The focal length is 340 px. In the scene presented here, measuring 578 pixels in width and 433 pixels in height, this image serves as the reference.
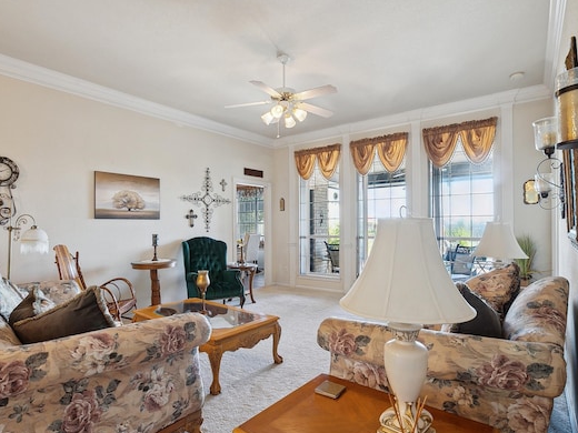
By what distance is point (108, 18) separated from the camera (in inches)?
110

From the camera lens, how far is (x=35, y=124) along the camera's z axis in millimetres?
3659

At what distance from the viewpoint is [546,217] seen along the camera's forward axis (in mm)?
4450

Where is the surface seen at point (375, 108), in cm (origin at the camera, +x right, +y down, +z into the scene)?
(129, -163, 517)

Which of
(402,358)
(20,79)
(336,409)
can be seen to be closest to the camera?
(402,358)

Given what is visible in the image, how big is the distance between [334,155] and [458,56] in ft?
9.02

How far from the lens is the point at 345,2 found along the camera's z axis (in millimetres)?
2668

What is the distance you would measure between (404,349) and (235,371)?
2196 millimetres

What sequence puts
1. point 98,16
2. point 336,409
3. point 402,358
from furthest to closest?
point 98,16, point 336,409, point 402,358

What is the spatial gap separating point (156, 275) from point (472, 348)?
387 cm

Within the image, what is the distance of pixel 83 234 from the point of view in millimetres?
4032

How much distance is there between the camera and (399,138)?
5428 millimetres

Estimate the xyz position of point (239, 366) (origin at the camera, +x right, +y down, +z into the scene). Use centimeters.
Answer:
(-44, 132, 297)

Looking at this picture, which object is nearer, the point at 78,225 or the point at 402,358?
the point at 402,358

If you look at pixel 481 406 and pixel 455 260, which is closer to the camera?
pixel 481 406

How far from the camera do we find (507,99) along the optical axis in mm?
4649

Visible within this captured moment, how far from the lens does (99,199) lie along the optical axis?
164 inches

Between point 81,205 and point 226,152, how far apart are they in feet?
8.42

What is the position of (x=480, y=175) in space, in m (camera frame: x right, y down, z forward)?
(2.73, -0.58, 4.97)

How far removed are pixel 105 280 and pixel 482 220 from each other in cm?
518

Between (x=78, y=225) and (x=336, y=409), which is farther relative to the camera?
(x=78, y=225)

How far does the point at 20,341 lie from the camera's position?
4.92 ft

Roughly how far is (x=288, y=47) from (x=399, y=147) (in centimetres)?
282
